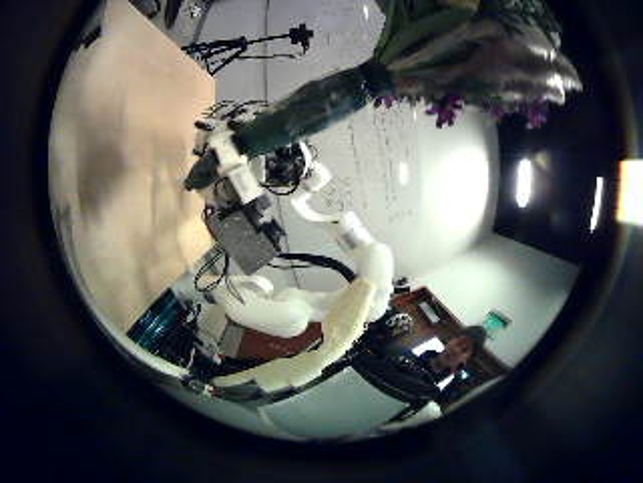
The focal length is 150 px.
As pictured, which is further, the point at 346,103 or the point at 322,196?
the point at 322,196

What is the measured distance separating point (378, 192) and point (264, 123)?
1.113 metres

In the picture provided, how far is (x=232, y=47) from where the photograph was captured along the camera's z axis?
63.6 centimetres

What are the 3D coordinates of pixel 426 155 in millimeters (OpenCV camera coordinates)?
(870, -60, 1132)

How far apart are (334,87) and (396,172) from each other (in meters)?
1.154

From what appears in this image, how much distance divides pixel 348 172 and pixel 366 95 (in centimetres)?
99.8

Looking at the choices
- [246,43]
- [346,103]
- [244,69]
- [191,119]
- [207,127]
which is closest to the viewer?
[346,103]

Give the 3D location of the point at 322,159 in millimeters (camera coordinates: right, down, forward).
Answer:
(-10, -22, 1079)

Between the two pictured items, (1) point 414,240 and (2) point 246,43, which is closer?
(2) point 246,43

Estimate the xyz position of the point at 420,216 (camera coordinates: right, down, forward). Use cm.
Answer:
(83.1, 45.5, 112.3)

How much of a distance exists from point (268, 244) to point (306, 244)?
3.696 feet

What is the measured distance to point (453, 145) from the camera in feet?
3.800

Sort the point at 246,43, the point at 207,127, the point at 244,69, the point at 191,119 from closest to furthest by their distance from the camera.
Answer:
the point at 207,127 < the point at 191,119 < the point at 246,43 < the point at 244,69

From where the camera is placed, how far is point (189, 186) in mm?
160

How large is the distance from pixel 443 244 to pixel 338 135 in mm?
1489

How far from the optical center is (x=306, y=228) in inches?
43.19

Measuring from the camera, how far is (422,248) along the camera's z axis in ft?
3.714

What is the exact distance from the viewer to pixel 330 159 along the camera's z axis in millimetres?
1079

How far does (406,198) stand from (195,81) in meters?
1.504

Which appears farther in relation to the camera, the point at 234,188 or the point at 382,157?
the point at 382,157

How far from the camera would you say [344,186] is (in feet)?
3.560

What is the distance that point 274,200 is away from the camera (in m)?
1.091

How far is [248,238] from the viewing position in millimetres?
120
